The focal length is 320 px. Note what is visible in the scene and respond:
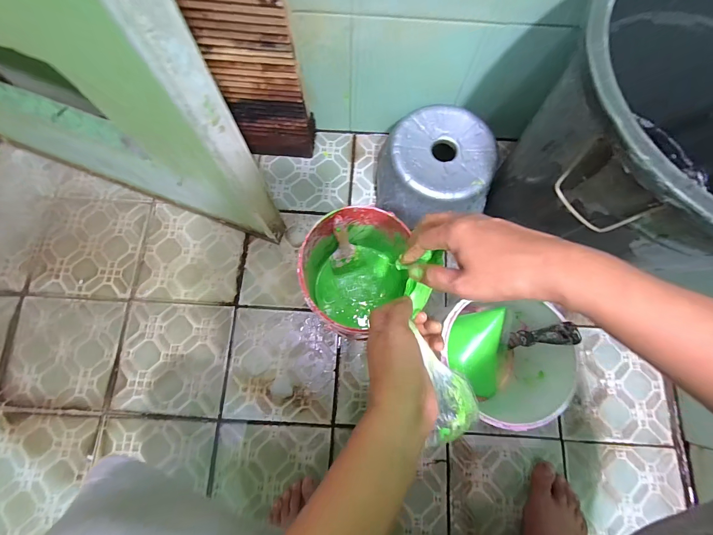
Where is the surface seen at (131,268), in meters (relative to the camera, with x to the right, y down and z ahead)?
(-0.450, 0.002, 0.642)

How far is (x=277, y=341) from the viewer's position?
1.996ft

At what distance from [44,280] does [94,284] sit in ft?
0.33

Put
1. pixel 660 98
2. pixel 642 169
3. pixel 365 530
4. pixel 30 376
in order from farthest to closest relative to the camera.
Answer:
pixel 30 376, pixel 660 98, pixel 642 169, pixel 365 530

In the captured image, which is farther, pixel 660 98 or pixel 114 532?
pixel 660 98

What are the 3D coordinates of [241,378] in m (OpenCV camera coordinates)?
(-0.212, 0.203, 0.591)

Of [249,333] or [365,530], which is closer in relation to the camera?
[365,530]

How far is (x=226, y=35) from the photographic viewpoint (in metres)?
0.45

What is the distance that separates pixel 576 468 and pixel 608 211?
461 millimetres

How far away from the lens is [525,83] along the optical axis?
0.59 m

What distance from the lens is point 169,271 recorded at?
2.108 ft

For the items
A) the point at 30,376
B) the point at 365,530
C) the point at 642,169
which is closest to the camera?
the point at 365,530

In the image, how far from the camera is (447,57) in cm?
54.4

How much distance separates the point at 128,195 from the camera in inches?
26.60

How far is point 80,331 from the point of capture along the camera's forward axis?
615mm

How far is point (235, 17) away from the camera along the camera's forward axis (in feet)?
1.38

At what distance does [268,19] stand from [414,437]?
50.9 cm

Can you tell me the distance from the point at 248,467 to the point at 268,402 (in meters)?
0.11

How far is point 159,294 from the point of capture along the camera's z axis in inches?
24.69

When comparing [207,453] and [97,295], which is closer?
[207,453]

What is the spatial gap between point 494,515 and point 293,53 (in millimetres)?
798

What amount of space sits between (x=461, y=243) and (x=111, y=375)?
0.67 meters

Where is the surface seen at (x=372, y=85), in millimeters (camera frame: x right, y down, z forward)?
(29, -338, 597)
